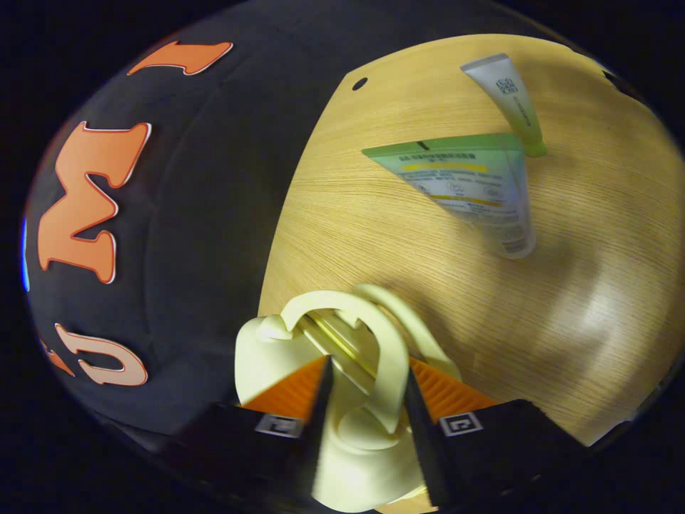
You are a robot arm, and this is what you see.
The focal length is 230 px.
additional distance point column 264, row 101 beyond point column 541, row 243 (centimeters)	27
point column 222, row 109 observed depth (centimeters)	36
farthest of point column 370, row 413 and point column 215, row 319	point column 215, row 319
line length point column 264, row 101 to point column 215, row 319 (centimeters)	65
